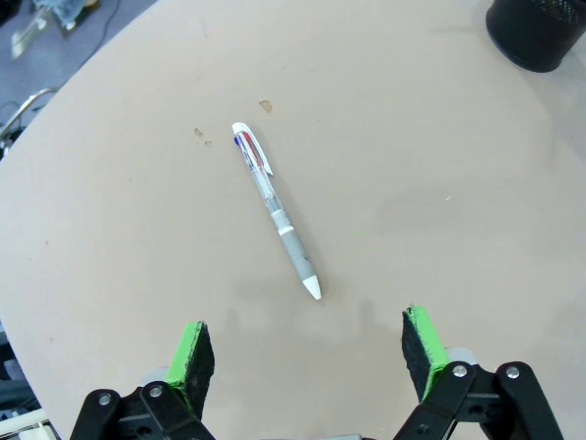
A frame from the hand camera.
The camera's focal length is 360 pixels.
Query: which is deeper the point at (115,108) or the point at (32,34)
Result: point at (32,34)
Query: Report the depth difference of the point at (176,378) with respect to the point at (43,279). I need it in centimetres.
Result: -18.4
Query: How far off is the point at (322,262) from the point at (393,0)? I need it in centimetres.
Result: 23.1
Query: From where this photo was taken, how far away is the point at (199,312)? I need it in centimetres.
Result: 25.6
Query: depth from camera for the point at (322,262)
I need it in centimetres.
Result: 24.6
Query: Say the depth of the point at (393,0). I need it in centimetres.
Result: 26.1
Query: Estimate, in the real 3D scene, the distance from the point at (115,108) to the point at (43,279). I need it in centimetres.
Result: 17.9
